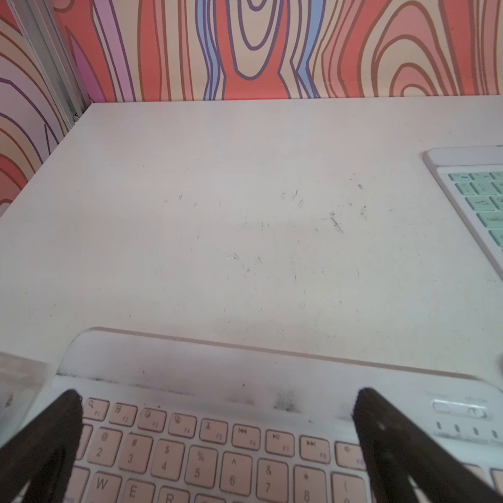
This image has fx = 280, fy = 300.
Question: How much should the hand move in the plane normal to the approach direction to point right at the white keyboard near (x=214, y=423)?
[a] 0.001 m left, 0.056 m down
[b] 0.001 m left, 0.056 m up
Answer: a

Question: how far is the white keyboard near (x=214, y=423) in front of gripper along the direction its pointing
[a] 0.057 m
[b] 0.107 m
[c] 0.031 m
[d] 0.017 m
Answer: c

